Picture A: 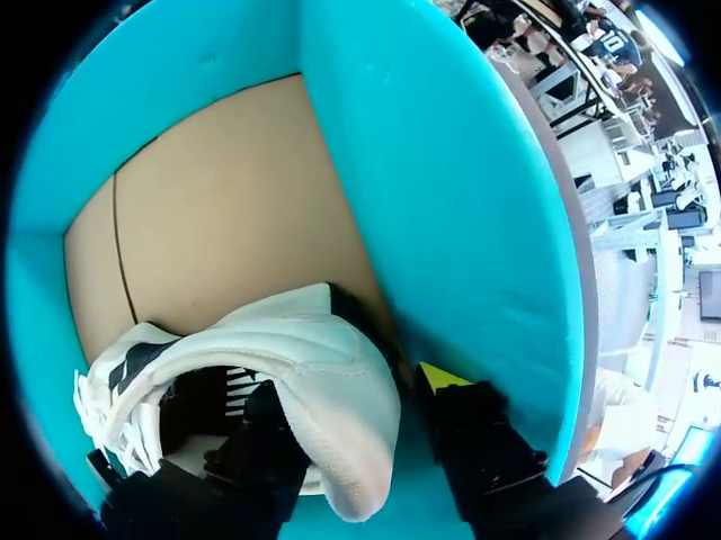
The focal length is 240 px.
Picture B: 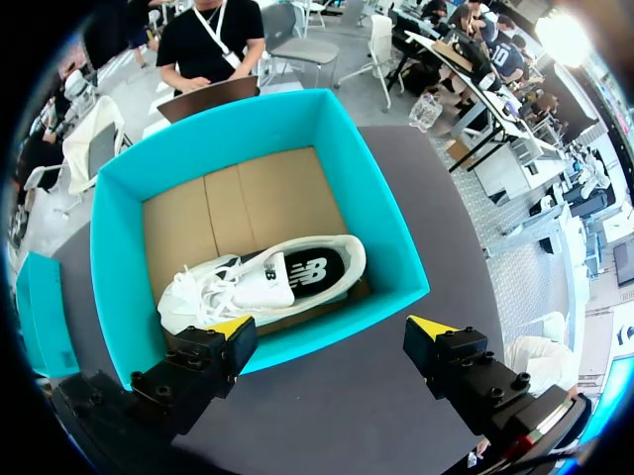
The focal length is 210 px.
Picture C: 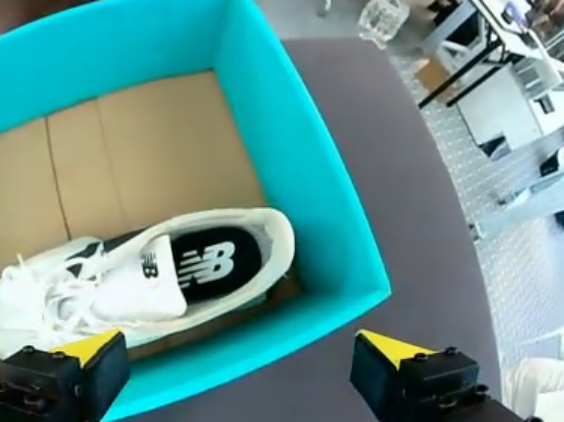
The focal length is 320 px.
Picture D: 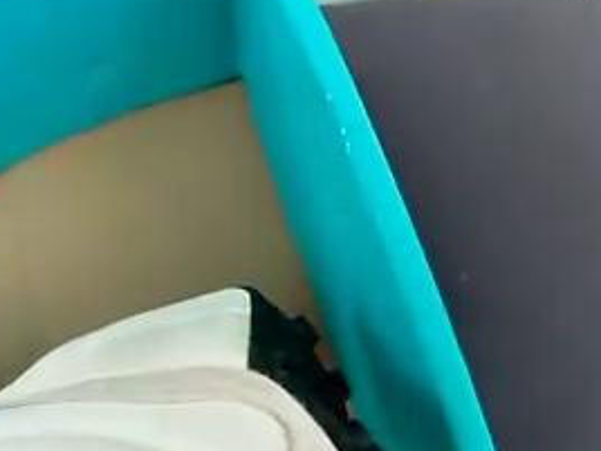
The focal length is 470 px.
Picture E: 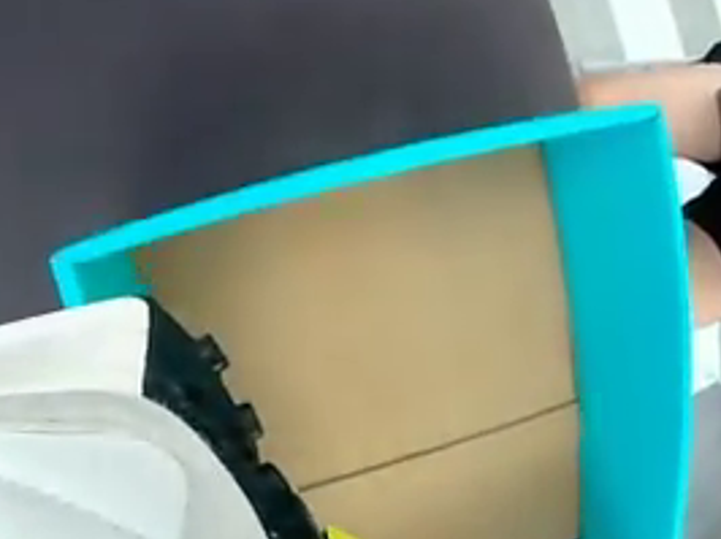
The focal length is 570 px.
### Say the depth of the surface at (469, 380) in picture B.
47 mm.

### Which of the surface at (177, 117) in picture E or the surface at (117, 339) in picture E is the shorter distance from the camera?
The surface at (117, 339) in picture E.

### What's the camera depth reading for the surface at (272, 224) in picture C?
217 mm.

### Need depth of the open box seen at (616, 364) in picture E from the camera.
360 mm.

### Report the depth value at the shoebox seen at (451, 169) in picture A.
51 mm.

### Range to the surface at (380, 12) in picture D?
290 mm.

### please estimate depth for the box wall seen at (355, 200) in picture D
117 mm.

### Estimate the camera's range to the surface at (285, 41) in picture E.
350 mm.

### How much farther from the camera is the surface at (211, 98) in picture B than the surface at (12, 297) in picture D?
204 mm.

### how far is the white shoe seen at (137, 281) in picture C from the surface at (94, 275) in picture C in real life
41 mm.

